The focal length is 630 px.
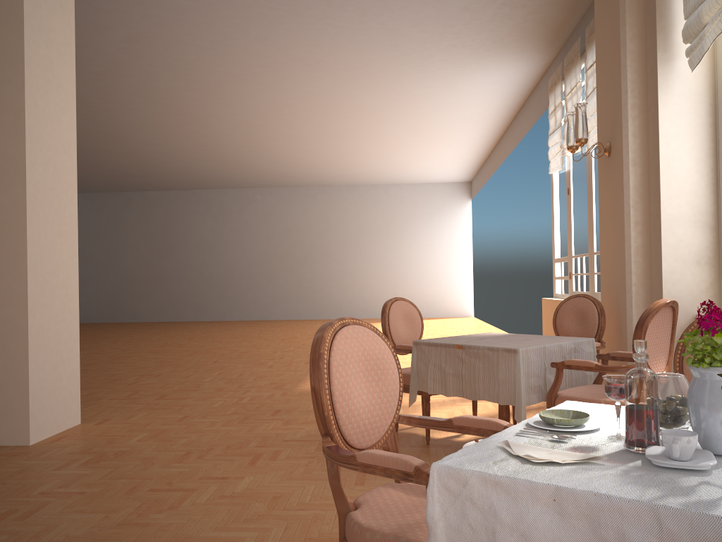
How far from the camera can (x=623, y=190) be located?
13.7ft

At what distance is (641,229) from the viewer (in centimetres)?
413

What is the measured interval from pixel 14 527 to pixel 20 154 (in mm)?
2520

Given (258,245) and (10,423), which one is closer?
(10,423)

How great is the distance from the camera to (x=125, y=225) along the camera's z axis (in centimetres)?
1919

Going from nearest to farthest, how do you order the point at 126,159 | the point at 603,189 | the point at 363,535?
the point at 363,535 < the point at 603,189 < the point at 126,159

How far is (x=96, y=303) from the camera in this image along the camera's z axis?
19.2m

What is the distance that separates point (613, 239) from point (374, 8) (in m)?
3.89

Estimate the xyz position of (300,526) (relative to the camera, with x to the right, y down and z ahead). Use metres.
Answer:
(-0.26, 1.06, 2.67)

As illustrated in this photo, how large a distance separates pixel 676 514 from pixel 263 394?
17.3ft

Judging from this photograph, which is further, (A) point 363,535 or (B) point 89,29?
(B) point 89,29

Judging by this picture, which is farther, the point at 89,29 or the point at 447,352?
the point at 89,29

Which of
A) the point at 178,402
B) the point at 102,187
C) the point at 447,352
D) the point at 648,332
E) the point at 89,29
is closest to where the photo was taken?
the point at 648,332

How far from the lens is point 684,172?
394 centimetres

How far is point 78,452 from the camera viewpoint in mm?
3948

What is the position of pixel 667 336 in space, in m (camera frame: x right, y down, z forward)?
(1.57, 0.29, 3.20)

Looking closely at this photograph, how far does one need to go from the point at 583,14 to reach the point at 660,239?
411 centimetres

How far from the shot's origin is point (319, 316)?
739 inches

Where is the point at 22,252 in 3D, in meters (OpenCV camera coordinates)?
(-2.26, -0.18, 4.17)

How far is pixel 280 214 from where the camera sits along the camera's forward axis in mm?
18874

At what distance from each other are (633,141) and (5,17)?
427 centimetres

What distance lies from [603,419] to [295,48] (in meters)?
7.20

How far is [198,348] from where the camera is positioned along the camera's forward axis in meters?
10.6
